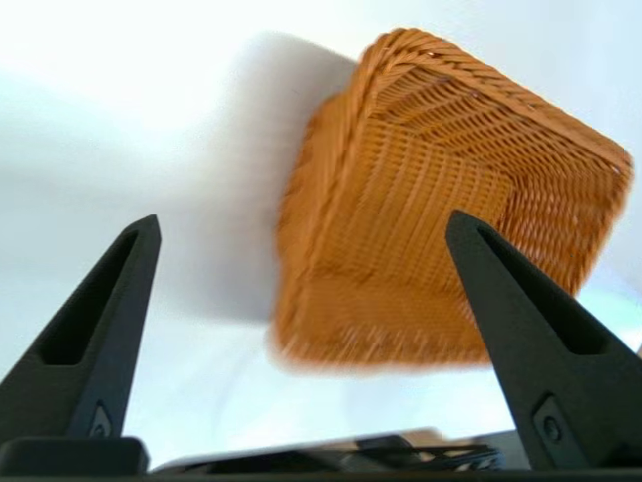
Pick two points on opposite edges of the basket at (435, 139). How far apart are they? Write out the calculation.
Actual span ≈ 20.0 cm
Edges: (348, 365), (516, 85)
Span in pixels = √((516 - 348)² + (365 - 85)²) = 327 px
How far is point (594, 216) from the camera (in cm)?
34.8
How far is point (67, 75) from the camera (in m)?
0.234
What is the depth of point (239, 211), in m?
0.307
